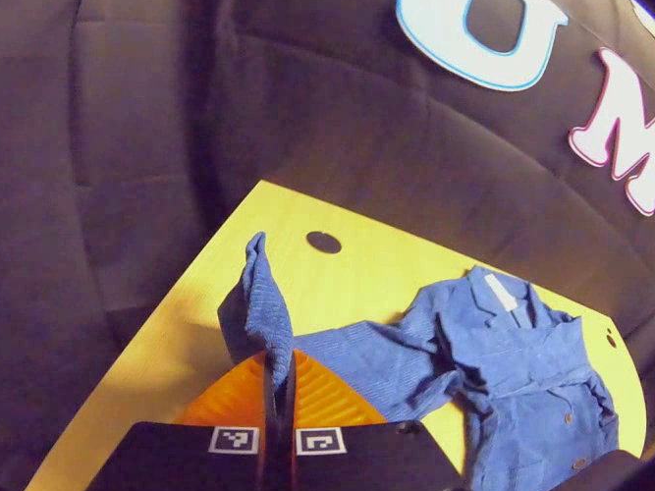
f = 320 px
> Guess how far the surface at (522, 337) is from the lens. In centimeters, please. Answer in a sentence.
The surface at (522, 337) lies at roughly 42.0 centimeters from the camera.
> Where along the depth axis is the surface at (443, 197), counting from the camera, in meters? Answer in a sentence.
Relative to the camera, the surface at (443, 197) sits at a depth of 0.542 meters.
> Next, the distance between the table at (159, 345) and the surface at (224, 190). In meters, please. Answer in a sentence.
In the real scene, the table at (159, 345) and the surface at (224, 190) are separated by 0.405 meters, point to point.
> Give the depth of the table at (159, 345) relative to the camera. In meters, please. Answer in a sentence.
The camera sees the table at (159, 345) at a depth of 0.245 meters.
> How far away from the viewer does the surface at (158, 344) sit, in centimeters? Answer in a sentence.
In camera coordinates, the surface at (158, 344) has a depth of 24.6 centimeters.
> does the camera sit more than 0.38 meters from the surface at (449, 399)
No.
